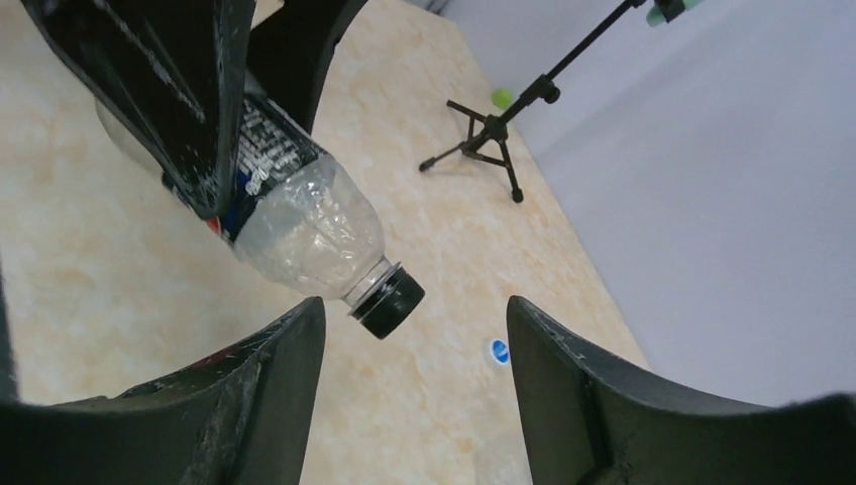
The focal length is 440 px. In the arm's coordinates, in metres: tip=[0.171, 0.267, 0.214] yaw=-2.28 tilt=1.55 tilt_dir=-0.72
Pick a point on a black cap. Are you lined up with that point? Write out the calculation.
Black cap: pixel (388, 305)
Where the gripper would land if lowered straight down: (220, 438)
Error right in the picture ≈ 0.004 m
Error up in the picture ≈ 0.014 m
Picture right, in the arm's axes = (cos(yaw), sin(yaw)) = (cos(-2.28), sin(-2.28)) = (-0.651, -0.759)
Picture up, in the arm's axes = (-sin(yaw), cos(yaw)) = (0.759, -0.651)
Move = error right × picture right + error up × picture up = 0.004 × (-0.651, -0.759) + 0.014 × (0.759, -0.651) = (0.008, -0.012) m
Target = tip + move = (0.171, 0.267) + (0.008, -0.012) = (0.179, 0.255) m
Length of the move = √(0.008² + (-0.012)²) = 0.014 m
Lined up (within 0.02 m)? 0.014 < 0.02, so yes
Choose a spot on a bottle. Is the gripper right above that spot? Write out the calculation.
Bottle: pixel (301, 229)
Where the gripper would land if lowered straight down: (220, 438)
Error right in the picture ≈ -0.038 m, after correcting for the viewing angle (in raw pixels, the point is right of the landing spot)
Error up in the picture ≈ 0.031 m
Picture right, in the arm's axes = (cos(yaw), sin(yaw)) = (cos(-2.28), sin(-2.28)) = (-0.651, -0.759)
Picture up, in the arm's axes = (-sin(yaw), cos(yaw)) = (0.759, -0.651)
Move = error right × picture right + error up × picture up = -0.038 × (-0.651, -0.759) + 0.031 × (0.759, -0.651) = (0.048, 0.009) m
Target = tip + move = (0.171, 0.267) + (0.048, 0.009) = (0.219, 0.276) m
Length of the move = √(0.048² + 0.009²) = 0.049 m
Lined up (within 0.02 m)? 0.049 ≥ 0.02, so no
